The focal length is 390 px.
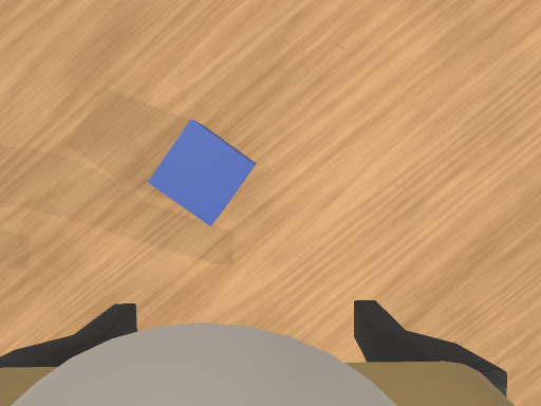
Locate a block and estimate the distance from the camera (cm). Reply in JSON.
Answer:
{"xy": [202, 172], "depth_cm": 15.9}

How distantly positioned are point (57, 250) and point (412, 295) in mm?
177

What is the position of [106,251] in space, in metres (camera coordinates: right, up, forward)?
(-0.081, -0.024, 0.194)

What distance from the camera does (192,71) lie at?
18.5 cm

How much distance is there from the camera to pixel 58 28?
18.1cm

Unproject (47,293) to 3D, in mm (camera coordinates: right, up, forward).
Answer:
(-111, -45, 196)

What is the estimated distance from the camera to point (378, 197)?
0.193 m

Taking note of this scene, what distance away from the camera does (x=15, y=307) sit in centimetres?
19.6

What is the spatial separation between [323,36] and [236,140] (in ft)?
0.207

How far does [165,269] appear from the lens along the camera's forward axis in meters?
0.195

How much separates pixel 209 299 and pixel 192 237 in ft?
0.107

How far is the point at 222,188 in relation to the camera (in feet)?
0.524

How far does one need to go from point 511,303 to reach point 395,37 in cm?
14.4

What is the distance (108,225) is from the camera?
19.2cm

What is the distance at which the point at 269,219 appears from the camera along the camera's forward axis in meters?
0.193
